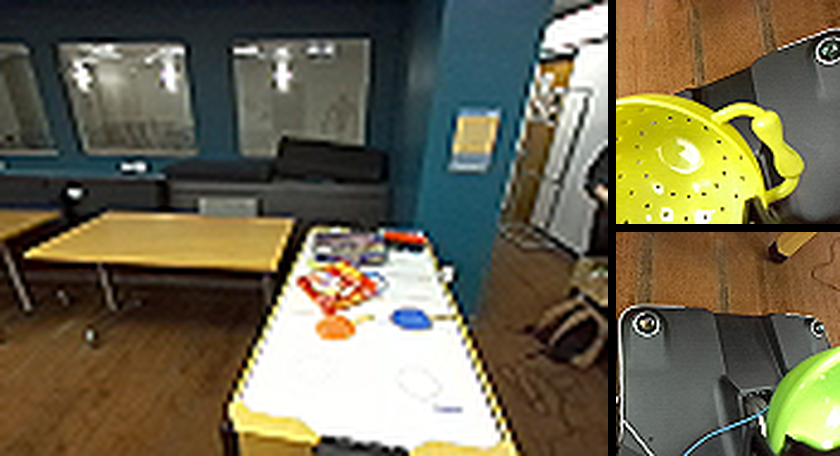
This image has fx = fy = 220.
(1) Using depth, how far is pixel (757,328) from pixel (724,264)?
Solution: Around 0.495 meters
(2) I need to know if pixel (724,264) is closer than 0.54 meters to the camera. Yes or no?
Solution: No
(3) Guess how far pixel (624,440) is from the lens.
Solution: Around 0.389 meters
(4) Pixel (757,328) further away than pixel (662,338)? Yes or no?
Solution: Yes
